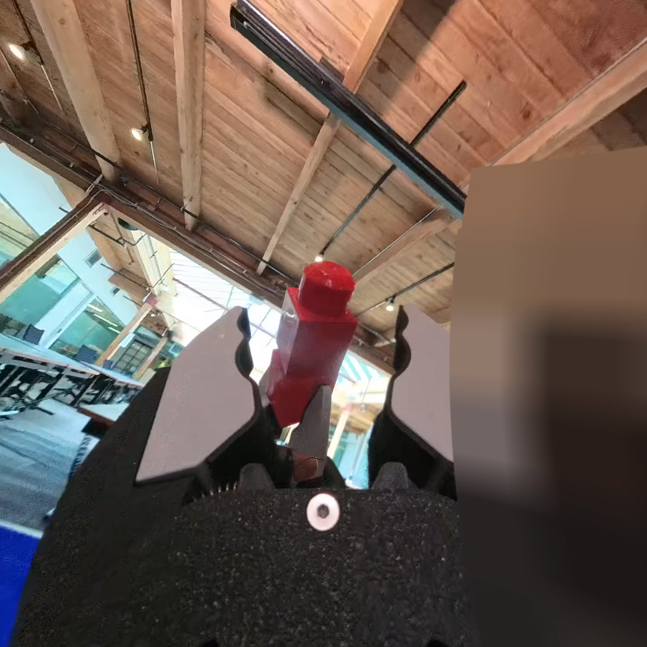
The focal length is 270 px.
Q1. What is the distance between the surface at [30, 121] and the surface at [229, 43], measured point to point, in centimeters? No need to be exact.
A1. ~380 cm

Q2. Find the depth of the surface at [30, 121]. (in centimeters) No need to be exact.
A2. Depth: 381 cm.

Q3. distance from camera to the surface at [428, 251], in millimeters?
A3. The surface at [428, 251] sits about 3040 mm away.

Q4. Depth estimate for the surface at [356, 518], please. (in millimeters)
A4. Approximately 49 mm.

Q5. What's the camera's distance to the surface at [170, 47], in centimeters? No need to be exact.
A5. The depth is 236 cm.

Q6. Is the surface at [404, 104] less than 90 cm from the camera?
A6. No

